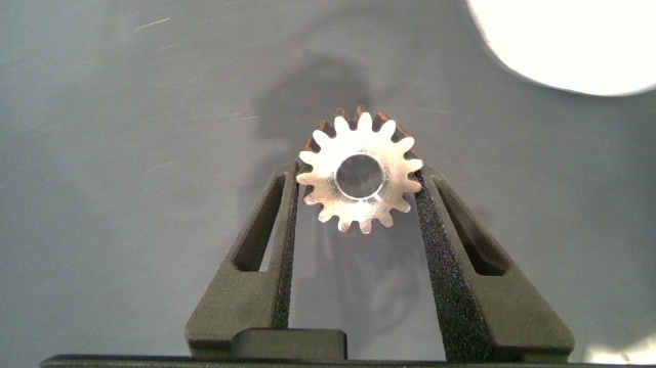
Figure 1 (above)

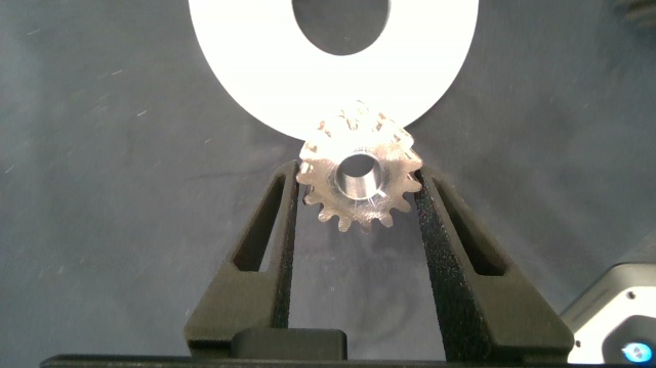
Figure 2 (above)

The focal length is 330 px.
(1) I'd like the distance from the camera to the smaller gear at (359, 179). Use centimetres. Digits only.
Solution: 11.7
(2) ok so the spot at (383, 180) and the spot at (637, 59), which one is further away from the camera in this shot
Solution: spot at (637, 59)
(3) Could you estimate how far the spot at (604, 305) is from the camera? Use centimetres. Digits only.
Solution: 22.3
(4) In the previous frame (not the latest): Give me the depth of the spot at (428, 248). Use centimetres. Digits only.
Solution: 10.3
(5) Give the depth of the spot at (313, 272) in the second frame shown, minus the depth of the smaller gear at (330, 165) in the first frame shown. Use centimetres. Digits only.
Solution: 9.1
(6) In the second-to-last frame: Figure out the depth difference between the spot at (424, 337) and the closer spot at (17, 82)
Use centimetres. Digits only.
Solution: 5.3
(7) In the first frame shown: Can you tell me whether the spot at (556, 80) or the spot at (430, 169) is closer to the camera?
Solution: spot at (430, 169)
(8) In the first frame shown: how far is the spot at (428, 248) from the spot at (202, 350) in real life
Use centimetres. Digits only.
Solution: 6.9
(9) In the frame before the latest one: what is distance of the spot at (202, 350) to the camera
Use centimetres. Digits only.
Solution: 6.5
